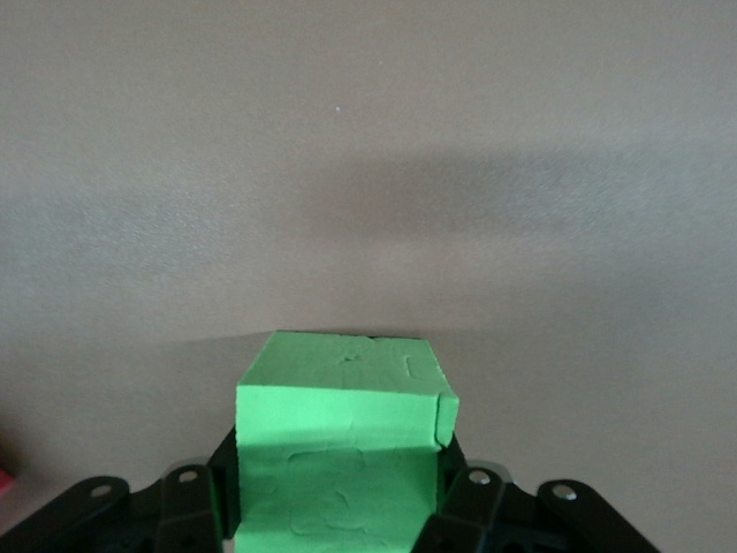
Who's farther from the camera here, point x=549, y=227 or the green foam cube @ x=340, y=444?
point x=549, y=227
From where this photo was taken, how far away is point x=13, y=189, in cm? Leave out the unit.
16.7
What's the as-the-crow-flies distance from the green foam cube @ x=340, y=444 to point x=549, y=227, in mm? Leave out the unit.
118
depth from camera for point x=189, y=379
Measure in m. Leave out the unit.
0.181
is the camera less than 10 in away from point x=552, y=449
Yes.
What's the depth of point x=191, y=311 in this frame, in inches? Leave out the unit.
7.0
